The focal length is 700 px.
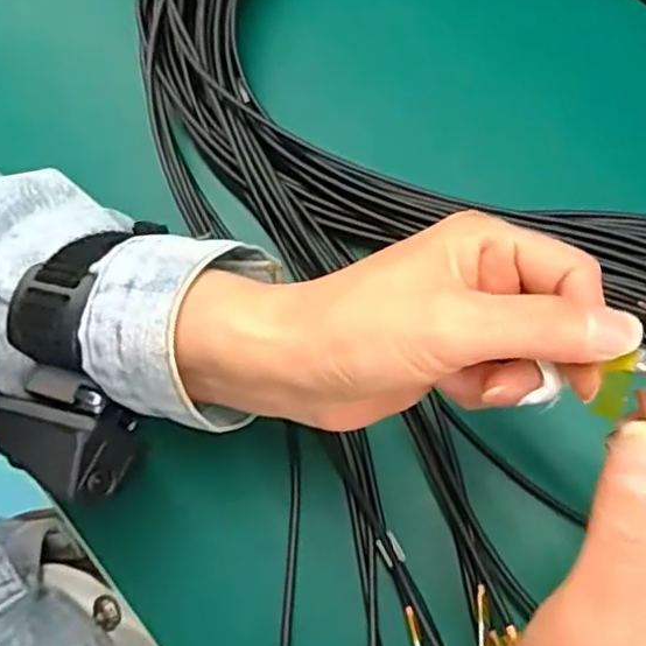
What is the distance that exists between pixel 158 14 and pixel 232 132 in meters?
0.081

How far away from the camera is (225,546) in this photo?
0.371 metres

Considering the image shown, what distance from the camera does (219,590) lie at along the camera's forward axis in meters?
0.363

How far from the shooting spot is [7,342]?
29.8 cm

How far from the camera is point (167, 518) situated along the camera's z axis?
367mm

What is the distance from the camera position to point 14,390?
314 mm

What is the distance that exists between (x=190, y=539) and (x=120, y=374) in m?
0.131

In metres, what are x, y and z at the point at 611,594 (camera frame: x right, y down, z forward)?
(0.072, 0.065, 0.172)

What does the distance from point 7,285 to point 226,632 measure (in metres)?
0.184

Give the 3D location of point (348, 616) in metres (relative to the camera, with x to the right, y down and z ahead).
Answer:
(0.016, 0.131, 0.348)

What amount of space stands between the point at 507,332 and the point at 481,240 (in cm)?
4.0

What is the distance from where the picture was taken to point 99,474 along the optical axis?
28.3cm

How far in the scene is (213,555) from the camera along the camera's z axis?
0.368 meters

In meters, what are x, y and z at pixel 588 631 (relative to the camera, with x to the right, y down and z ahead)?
(0.066, 0.074, 0.174)

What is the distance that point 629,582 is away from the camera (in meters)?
0.170

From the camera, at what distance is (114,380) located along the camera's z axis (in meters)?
0.271
